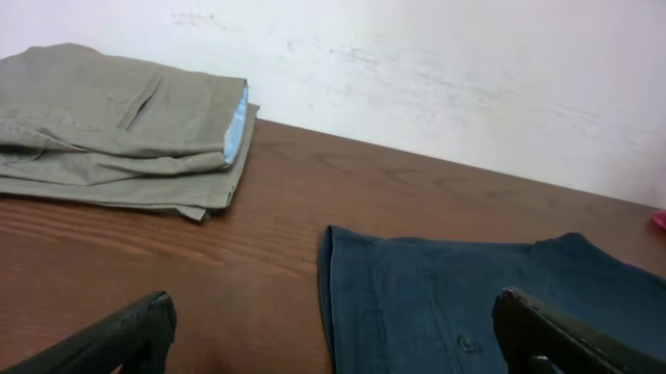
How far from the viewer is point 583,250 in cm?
46.7

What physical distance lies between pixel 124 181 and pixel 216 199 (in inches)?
3.77

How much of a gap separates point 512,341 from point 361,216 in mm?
348

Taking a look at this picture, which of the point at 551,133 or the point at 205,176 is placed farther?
the point at 551,133

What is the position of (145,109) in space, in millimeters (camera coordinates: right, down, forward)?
(-242, -99, 427)

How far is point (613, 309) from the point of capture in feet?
1.304

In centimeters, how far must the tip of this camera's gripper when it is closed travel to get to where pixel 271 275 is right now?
23.2

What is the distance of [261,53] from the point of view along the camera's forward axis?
1.779 ft

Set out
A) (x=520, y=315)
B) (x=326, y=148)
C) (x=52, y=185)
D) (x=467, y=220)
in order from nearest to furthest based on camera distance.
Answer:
1. (x=520, y=315)
2. (x=52, y=185)
3. (x=467, y=220)
4. (x=326, y=148)

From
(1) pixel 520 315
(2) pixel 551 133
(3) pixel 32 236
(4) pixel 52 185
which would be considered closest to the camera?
(1) pixel 520 315

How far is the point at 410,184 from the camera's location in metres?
0.539

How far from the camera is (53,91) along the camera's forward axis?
401mm

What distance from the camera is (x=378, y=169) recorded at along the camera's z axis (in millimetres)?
551

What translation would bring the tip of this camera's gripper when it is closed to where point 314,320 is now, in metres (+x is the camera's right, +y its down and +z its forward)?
(-0.017, 0.079, 0.191)

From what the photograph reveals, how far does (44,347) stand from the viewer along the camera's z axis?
21.6 cm

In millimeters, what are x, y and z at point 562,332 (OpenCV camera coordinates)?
(47, 30, 69)

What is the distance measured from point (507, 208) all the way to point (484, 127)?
162mm

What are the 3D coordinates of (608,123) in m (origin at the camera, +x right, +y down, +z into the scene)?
(0.519, -0.123, 0.635)

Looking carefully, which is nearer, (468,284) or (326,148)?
(468,284)

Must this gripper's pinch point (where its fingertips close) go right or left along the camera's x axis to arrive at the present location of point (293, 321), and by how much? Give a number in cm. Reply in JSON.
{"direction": "left", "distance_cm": 3.3}

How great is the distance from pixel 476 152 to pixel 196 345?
0.585 metres

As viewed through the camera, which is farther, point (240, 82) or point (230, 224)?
point (240, 82)

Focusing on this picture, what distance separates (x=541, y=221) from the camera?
0.553 meters

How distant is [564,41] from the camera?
553mm

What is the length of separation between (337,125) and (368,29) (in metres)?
0.166

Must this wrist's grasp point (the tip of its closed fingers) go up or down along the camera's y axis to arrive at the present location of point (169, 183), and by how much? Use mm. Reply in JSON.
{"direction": "up", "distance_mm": 38}

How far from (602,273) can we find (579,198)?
0.961ft
